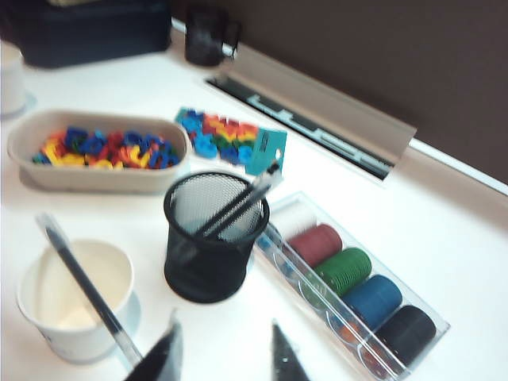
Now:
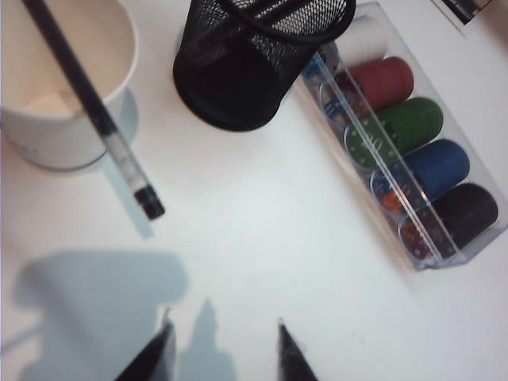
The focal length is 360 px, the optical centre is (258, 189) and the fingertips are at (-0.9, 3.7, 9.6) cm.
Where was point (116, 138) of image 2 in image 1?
[122, 334]
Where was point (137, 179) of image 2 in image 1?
[135, 358]
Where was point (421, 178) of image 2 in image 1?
[360, 311]
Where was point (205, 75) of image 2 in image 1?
[185, 269]
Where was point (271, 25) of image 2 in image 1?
[217, 235]
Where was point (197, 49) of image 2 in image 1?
[178, 253]
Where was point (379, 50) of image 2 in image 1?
[310, 221]
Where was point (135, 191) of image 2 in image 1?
[135, 366]
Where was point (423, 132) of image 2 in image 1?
[356, 274]
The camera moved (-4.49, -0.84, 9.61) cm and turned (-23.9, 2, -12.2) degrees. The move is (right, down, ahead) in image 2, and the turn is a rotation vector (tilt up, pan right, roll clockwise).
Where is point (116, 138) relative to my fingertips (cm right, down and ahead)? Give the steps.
Same point in image 1: (122, 334)
Lens distortion: small
Without the rotation = (122, 334) rotated by (23.9, -2, 12.2) degrees = (105, 147)
Parallax in x = 105 - 116 = -11 px
Pixels from centre = 105 - 258 = -153 px
Depth = (focal length · move right - pixels from centre · move ahead) / parallax = (360 · (-4.49) - (-153) · 9.61) / (-11) = (-1616.4 - (-1470.33)) / (-11) = -146.07 / (-11) = 13.3 cm
Right of the camera = (x - centre x) · depth / focal length = (116 - 258) · 13.3 / 360 = -5.2 cm
Down from the camera = (y - centre y) · depth / focal length = (138 - 189) · 13.3 / 360 = -1.9 cm
From the fingertips = (right, down, depth) - fingertips = (-5.2, -1.9, 13.3) - (-0.9, 3.7, 9.6) = (-4.3, -5.6, 3.7) cm
Between the fingers? no
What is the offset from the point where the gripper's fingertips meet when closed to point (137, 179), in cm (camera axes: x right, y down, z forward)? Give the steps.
Same point in image 1: (135, 358)
Lens distortion: small
Without the rotation = (135, 358) rotated by (23.9, -2, 12.2) degrees = (116, 171)
Parallax in x = 116 - 137 = -21 px
Pixels from centre = 116 - 258 = -142 px
Depth = (focal length · move right - pixels from centre · move ahead) / parallax = (360 · (-4.49) - (-142) · 9.61) / (-21) = (-1616.4 - (-1364.62)) / (-21) = -251.78 / (-21) = 12.0 cm
Right of the camera = (x - centre x) · depth / focal length = (137 - 258) · 12.0 / 360 = -4.0 cm
Down from the camera = (y - centre y) · depth / focal length = (179 - 189) · 12.0 / 360 = -0.3 cm
From the fingertips = (right, down, depth) - fingertips = (-4.0, -0.3, 12.0) - (-0.9, 3.7, 9.6) = (-3.1, -4.0, 2.4) cm
Between the fingers? no
